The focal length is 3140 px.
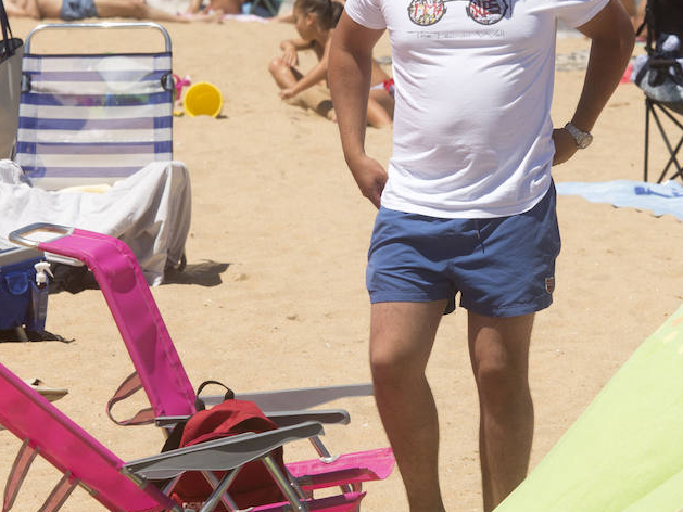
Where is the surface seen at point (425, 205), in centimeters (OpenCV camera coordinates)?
(19, -12, 732)

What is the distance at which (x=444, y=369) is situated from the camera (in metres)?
11.6

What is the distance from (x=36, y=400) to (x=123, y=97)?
7196 mm

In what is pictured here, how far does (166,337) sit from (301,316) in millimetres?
4075

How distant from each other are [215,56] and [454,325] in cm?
1248

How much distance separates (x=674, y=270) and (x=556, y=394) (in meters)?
3.30

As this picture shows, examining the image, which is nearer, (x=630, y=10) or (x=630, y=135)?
(x=630, y=135)

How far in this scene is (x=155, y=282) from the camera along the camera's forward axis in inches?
536

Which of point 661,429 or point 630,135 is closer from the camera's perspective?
point 661,429

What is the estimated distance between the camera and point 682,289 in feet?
45.2

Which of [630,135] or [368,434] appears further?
[630,135]

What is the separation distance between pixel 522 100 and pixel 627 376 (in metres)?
0.75

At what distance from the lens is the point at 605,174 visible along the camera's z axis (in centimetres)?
1887

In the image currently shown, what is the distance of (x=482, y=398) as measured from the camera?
7681 mm

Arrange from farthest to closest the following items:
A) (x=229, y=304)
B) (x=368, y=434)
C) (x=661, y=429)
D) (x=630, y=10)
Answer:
(x=630, y=10) > (x=229, y=304) > (x=368, y=434) > (x=661, y=429)

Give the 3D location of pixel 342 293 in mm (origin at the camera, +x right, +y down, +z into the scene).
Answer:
(5, 161, 13498)

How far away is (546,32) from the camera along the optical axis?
730 centimetres

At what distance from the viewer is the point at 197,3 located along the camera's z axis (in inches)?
1222

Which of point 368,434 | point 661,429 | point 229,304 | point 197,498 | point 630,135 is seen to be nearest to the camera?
point 661,429

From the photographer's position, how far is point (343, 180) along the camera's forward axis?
17617 millimetres

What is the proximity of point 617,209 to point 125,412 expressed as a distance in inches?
243

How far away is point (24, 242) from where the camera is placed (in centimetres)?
908

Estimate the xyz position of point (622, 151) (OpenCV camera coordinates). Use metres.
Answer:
(1.82, -0.68, 20.31)
